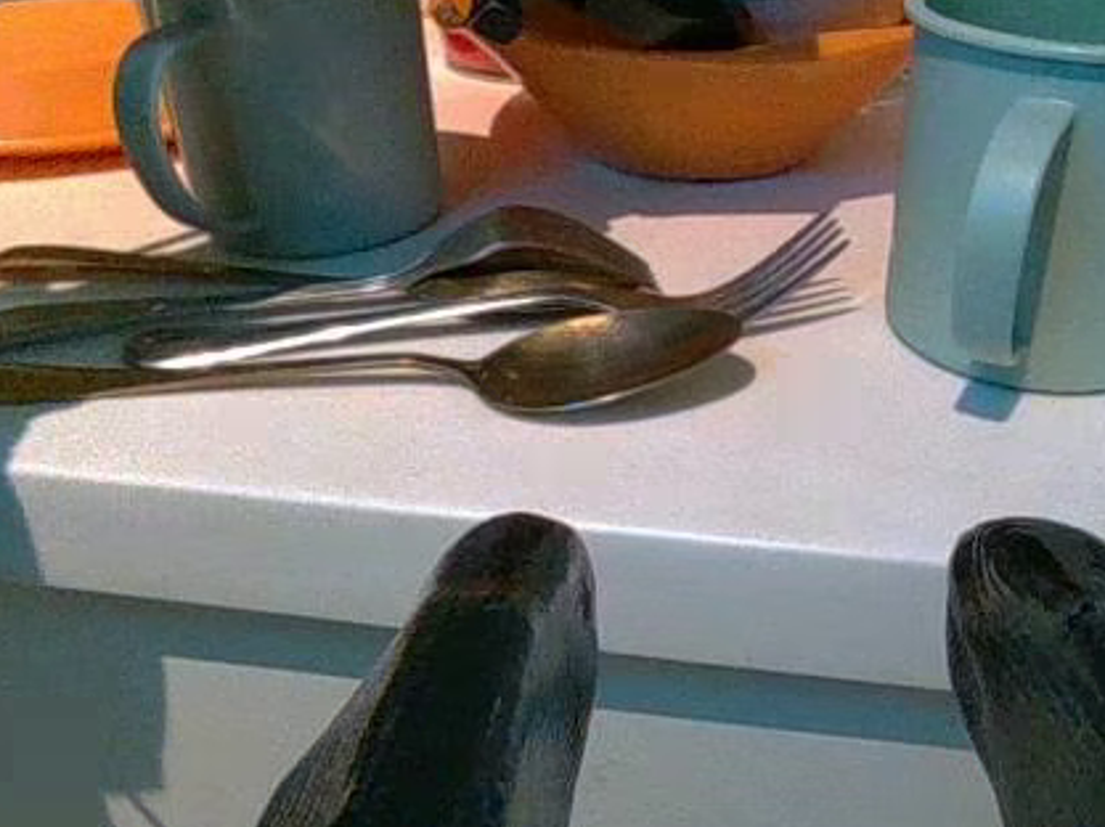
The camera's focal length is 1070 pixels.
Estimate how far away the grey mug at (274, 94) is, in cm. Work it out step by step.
True size ≈ 8.6 cm
Edges: (116, 112), (427, 77)
Size in pixels = √((427 − 116)² + (112 − 77)²) = 313 px
Depth = focal length × true size ÷ size in pixels = 1070 × 8.6 ÷ 313 = 29.4 cm
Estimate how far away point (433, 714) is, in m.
0.067
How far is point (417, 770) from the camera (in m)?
0.063
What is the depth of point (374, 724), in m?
0.067
